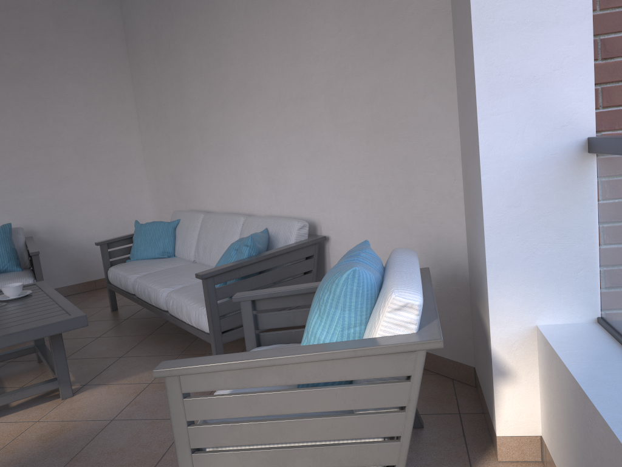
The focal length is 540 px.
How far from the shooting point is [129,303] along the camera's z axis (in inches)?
187

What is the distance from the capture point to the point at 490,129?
5.65 feet

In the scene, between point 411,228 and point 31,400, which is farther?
point 31,400

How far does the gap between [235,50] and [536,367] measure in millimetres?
2863

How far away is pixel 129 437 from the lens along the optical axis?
7.79 feet

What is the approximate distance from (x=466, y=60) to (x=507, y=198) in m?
0.52

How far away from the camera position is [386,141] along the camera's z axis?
267 cm

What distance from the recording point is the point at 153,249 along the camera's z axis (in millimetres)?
4411

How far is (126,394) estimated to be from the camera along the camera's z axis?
2.83 metres

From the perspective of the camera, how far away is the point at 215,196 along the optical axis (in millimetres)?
4391

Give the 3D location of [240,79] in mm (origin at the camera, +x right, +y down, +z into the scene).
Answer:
(-486, -1066, 3730)

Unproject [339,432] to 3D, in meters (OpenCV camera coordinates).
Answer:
(0.08, 0.54, 1.46)

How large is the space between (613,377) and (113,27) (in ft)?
17.9

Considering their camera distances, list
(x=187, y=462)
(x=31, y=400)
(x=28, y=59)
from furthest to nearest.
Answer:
1. (x=28, y=59)
2. (x=31, y=400)
3. (x=187, y=462)

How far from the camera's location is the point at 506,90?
170 centimetres

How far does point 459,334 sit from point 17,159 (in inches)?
172

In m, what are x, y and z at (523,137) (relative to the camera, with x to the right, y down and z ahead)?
(0.67, -0.31, 1.71)

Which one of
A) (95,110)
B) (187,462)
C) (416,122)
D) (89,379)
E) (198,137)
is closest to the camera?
(187,462)

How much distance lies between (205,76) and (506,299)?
10.3 ft

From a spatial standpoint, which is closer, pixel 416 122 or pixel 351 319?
pixel 351 319

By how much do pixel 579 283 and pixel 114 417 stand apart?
83.6 inches

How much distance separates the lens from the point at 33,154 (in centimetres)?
507

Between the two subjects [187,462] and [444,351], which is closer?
[187,462]
